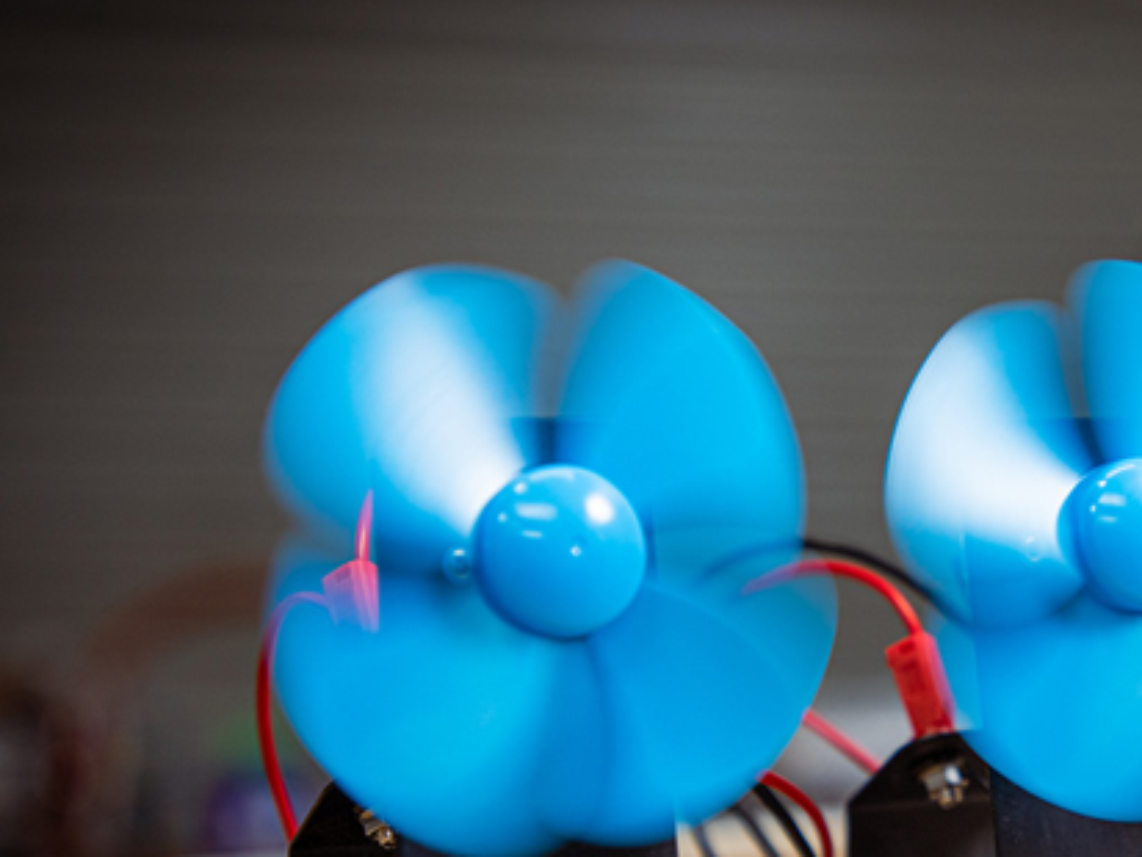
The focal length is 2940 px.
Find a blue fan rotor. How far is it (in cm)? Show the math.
Location: (543, 557)
Opposite edges: (471, 269), (615, 844)
Apparent size = sqrt((615 - 471)**2 + (844 - 269)**2) = 593 px
Real size ~ 9.1 cm
Depth = focal length * real size / apparent size = 2940 * 9.1 / 593 = 45.1 cm
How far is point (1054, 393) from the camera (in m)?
0.501
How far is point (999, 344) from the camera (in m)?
0.497
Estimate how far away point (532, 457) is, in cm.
46.2
